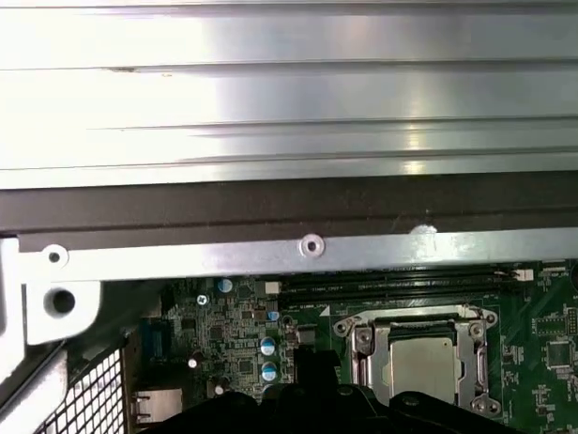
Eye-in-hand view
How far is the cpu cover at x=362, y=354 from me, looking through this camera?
220 millimetres
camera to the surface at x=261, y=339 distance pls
221 millimetres
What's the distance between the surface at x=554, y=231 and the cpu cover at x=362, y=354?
164 millimetres
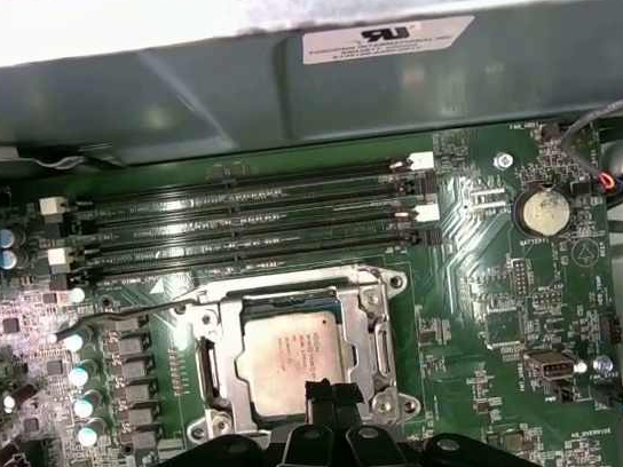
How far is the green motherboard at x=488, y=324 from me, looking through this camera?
201 millimetres
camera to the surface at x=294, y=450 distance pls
101 millimetres
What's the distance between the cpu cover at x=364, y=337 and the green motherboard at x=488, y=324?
56 millimetres
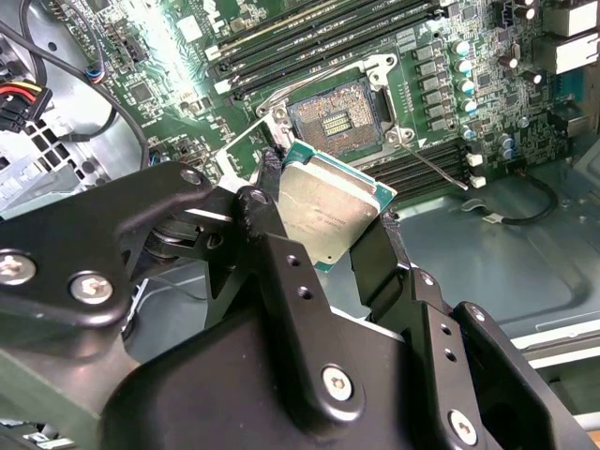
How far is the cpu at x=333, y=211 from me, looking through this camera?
148 millimetres
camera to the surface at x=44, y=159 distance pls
268 millimetres
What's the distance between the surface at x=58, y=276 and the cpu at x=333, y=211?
102 millimetres
